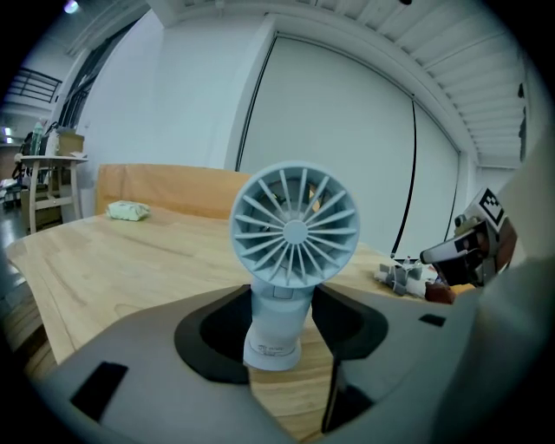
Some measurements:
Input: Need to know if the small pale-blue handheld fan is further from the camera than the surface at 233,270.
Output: No
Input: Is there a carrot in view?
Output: No
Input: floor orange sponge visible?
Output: No
